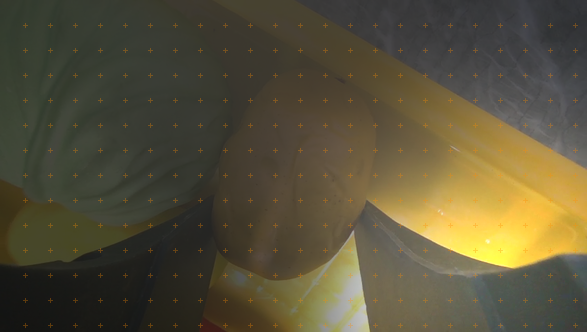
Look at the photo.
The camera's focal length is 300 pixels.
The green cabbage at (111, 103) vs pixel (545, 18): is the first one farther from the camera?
No.

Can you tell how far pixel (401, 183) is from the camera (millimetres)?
~154 mm.

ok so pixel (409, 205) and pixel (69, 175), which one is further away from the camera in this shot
Pixel (409, 205).

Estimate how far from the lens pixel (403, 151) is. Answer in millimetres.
~149 mm.

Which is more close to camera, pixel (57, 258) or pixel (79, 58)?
Pixel (79, 58).

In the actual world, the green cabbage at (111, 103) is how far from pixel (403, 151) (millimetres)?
~125 mm.

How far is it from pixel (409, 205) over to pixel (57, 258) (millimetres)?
~180 mm.

